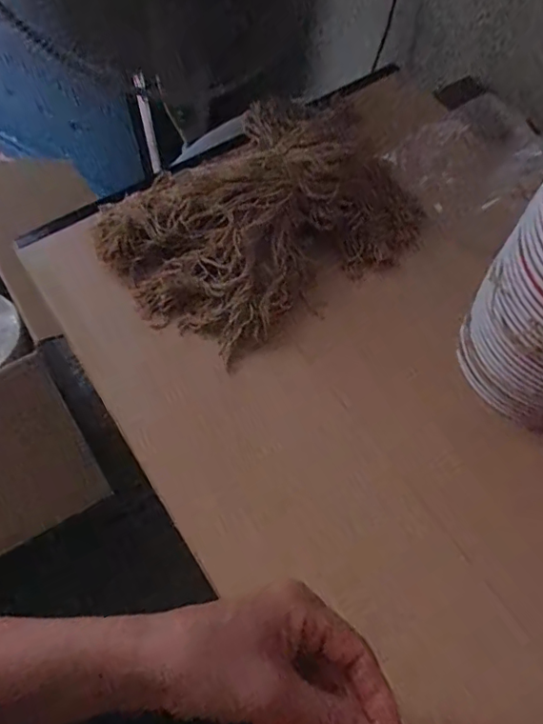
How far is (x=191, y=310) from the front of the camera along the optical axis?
57.3 cm

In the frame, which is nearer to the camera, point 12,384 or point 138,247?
point 138,247

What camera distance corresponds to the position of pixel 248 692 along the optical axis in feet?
0.899

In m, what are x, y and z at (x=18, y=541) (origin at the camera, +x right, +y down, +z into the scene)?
(-0.341, 0.242, 0.725)

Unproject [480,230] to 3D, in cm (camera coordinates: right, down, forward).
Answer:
(23.3, -14.7, 60.0)

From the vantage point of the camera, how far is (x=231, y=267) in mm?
558

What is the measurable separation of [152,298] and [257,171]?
179 mm

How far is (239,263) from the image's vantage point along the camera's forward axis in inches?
21.93

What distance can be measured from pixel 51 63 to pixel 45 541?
1113 millimetres

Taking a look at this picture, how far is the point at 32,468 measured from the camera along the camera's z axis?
2.462 ft

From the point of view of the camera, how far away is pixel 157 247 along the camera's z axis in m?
0.595

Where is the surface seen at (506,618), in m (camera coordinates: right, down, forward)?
(0.244, 0.267, 0.559)

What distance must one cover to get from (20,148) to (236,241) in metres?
1.384

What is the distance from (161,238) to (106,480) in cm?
36.4

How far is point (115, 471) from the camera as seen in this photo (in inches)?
29.99

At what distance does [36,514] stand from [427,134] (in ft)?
2.286

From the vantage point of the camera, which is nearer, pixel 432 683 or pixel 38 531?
pixel 432 683

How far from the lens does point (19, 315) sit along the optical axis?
0.811m

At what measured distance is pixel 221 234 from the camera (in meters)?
0.571

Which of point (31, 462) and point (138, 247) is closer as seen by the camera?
point (138, 247)

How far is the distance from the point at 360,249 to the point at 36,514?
55.6 cm
